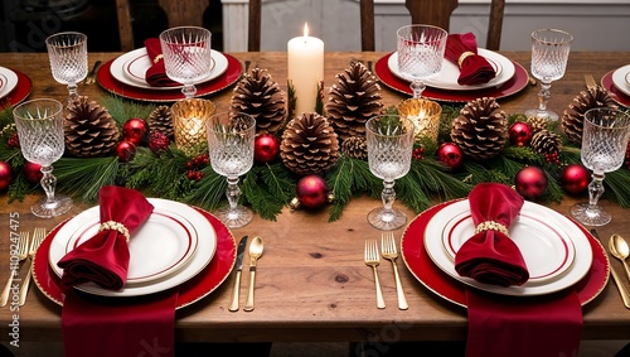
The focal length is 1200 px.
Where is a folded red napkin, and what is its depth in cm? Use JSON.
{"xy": [107, 241], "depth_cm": 187.7}
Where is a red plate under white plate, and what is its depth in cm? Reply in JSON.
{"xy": [459, 289], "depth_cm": 187.3}
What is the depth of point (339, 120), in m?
2.25
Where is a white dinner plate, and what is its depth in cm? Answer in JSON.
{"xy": [150, 246], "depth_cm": 194.6}
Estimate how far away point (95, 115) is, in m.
2.20
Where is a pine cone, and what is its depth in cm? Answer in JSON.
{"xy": [353, 101], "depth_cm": 224.5}
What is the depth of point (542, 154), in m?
2.22
